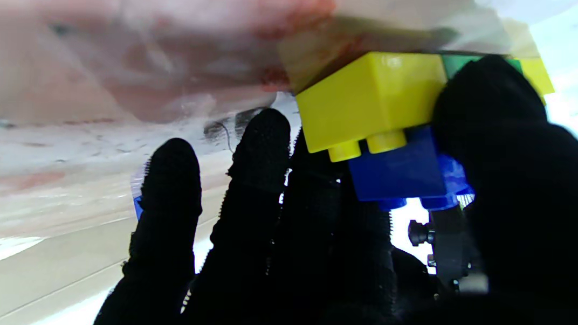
Input: what is distance of the blue top brick at x=405, y=171 to the camera
Roughly is fine.
Output: 8 cm
Input: How far are the surface at x=281, y=78 and the blue top brick at x=405, y=171 from each other? Roughly is fine.
Output: 4 cm
Input: What's the distance to the surface at x=281, y=78 from the camera position? Roughly is fine.
Output: 8 cm
Input: How much distance separates the camera from the surface at x=367, y=158? Roughly is fine.
Output: 9 cm
Input: In terms of distance from the camera, does the surface at x=123, y=229 exceed the surface at x=22, y=129? (Y/N)
Output: Y
Input: Need depth of the surface at x=90, y=241 from the camera. Roughly is fine.
Output: 39 cm
